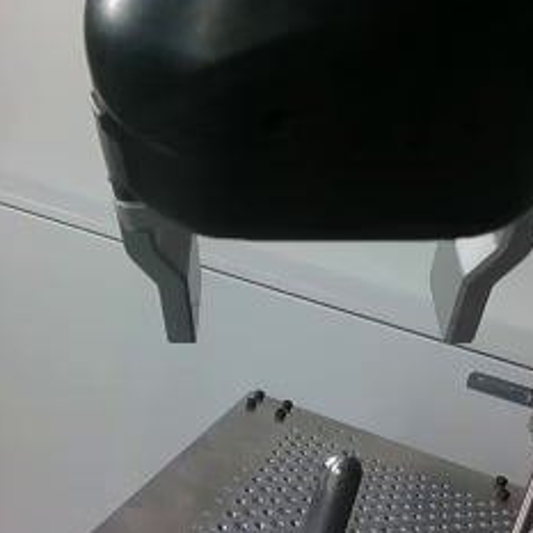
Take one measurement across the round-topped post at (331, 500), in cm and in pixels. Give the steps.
Actual size: about 1.0 cm
Opposite edges: (315, 495), (350, 506)
Apparent size = sqrt((350 - 315)^2 + (506 - 495)^2) = 37 px
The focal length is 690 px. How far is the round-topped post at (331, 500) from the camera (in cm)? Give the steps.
Distance from the camera = focal length * actual size / apparent size = 690 * 1.0 / 37 = 18.6 cm
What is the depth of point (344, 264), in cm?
133.2
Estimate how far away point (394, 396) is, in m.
1.149
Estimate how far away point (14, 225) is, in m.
1.275
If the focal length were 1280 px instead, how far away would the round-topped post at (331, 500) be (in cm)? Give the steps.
Distance from the camera = focal length * actual size / apparent size = 1280 * 1.0 / 37 = 34.6 cm
